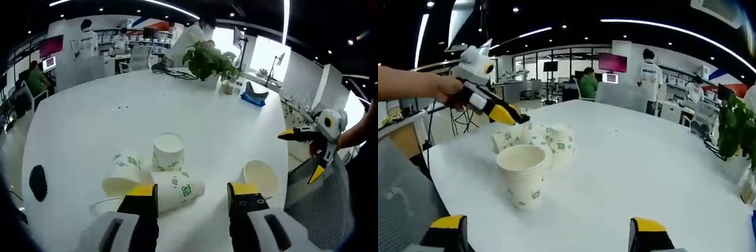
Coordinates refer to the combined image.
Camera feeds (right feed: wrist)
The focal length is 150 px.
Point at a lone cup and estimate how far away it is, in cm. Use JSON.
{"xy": [522, 175], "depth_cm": 19.7}
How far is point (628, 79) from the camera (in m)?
3.835
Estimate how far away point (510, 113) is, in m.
0.303
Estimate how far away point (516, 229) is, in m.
0.200
